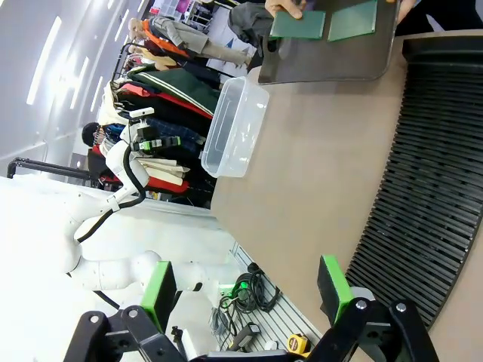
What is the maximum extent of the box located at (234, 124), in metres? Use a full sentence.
Judging from the image, the box located at (234, 124) is about 0.301 m long.
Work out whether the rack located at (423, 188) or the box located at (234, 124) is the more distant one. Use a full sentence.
When the rack located at (423, 188) and the box located at (234, 124) are compared by camera distance, the farther is the box.
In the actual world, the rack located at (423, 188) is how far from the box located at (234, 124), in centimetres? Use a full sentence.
The estimated distance from the box located at (234, 124) to the rack located at (423, 188) is 56.6 cm.
